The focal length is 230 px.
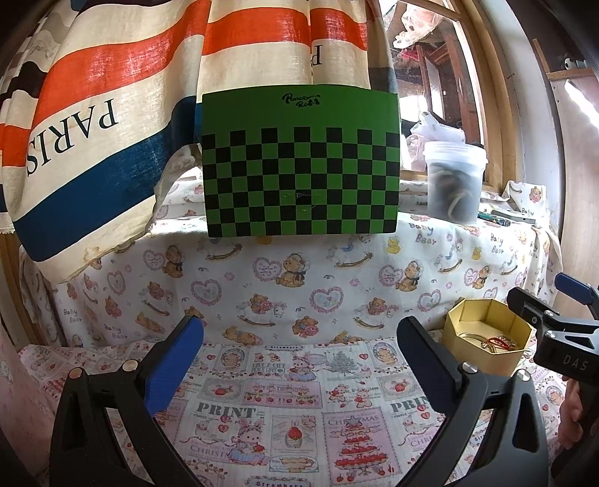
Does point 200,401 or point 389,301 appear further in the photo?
point 389,301

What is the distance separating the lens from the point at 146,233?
0.217 metres

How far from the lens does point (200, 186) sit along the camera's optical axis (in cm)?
31.8

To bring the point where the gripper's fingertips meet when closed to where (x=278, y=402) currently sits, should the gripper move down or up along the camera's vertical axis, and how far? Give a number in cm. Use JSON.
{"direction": "down", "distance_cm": 10.2}

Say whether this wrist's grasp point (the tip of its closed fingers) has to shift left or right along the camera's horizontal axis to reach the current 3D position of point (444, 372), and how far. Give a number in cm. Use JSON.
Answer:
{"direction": "right", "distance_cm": 5.3}

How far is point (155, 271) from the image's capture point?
228 mm

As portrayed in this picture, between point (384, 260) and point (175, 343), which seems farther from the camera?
point (384, 260)

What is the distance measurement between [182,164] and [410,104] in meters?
1.434

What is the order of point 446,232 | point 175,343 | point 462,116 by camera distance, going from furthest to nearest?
1. point 462,116
2. point 446,232
3. point 175,343

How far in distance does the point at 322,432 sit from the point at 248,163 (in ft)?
0.755

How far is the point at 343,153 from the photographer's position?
17.6 centimetres

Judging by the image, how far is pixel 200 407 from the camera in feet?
0.522

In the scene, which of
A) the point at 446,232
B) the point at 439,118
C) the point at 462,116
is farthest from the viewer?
the point at 439,118

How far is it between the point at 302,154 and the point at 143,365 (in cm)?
17.5

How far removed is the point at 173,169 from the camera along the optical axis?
0.172 m

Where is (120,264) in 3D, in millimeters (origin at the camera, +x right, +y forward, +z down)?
(-217, 219, 17)

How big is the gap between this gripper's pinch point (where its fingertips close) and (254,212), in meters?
0.097

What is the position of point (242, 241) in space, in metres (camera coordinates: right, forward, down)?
(-0.054, 0.221, -0.008)

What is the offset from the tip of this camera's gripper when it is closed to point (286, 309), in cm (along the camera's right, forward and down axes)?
(-1.3, 11.4, 2.9)

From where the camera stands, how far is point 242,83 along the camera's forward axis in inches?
9.45

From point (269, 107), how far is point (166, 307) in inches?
9.61

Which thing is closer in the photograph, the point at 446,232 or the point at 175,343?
the point at 175,343

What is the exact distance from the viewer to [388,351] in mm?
237

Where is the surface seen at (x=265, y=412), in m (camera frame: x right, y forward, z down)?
(-0.028, 0.162, 0.140)

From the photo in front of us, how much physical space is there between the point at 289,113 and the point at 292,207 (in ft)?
0.262

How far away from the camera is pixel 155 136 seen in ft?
0.642

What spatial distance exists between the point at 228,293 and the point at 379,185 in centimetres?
18.6
